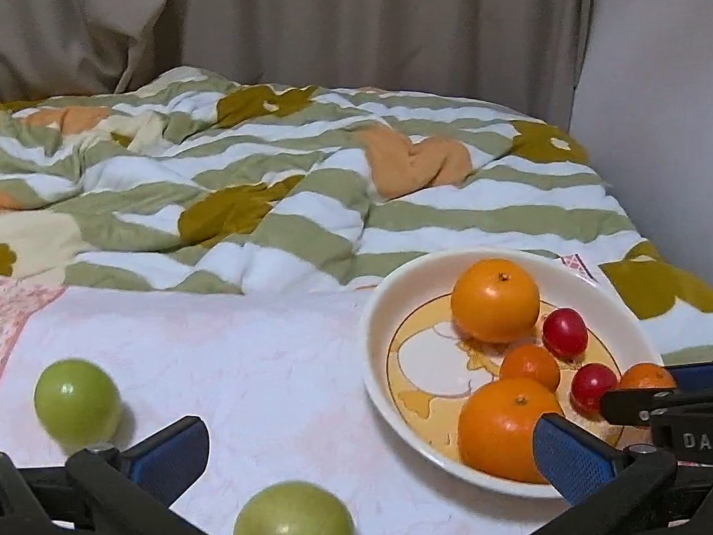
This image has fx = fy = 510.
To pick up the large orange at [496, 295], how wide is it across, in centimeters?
about 6 centimetres
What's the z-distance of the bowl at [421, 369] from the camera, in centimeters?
about 32 centimetres
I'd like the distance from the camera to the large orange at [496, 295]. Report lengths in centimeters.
about 31 centimetres
